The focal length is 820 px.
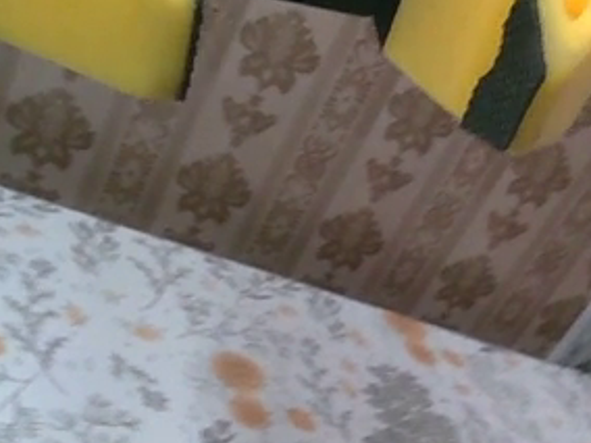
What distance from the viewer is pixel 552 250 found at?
0.843 metres

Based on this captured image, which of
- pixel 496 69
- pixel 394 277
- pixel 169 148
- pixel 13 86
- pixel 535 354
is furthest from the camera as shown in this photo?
pixel 535 354

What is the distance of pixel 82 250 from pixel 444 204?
353 millimetres

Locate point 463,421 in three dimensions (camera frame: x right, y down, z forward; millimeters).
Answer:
(136, 162, 640)

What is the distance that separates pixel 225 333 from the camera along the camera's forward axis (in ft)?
1.966

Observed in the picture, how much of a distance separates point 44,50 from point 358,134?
651 millimetres

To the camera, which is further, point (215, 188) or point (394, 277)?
point (394, 277)

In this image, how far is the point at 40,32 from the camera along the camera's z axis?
0.100 metres

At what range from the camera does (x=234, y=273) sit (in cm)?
67.8

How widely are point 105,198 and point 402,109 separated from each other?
10.73 inches

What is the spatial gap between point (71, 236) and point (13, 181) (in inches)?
5.22

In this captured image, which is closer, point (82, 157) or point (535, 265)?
point (82, 157)

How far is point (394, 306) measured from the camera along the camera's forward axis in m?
0.849

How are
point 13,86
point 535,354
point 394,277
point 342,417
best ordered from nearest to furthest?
1. point 342,417
2. point 13,86
3. point 394,277
4. point 535,354

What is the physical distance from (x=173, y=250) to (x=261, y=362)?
0.429ft

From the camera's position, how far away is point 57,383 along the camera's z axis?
48.0 cm

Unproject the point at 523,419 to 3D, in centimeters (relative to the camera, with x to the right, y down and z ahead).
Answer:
(20.1, 17.4, 68.8)

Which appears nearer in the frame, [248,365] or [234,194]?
[248,365]

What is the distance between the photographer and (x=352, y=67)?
71.1 cm

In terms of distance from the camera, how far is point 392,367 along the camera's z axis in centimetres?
66.2

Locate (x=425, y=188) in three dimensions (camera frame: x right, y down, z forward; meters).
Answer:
(0.125, -0.031, 0.781)

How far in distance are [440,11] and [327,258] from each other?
0.673 metres

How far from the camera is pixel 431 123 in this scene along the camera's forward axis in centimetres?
74.7
